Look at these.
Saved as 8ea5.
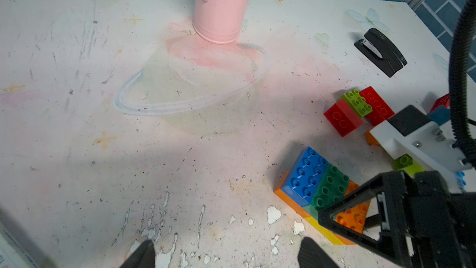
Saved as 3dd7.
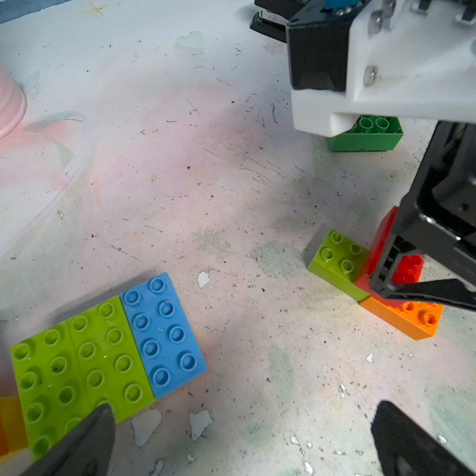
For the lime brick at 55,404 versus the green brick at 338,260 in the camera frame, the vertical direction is down.
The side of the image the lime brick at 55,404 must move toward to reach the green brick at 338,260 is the right.
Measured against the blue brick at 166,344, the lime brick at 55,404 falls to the left in the image.
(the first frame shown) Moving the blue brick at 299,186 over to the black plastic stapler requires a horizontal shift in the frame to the right.
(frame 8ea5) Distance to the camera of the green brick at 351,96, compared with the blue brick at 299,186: farther.
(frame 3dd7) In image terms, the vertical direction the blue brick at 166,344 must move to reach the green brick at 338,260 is up.
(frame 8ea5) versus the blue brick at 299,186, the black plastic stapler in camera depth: farther
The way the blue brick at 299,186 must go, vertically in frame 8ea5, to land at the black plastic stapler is up.
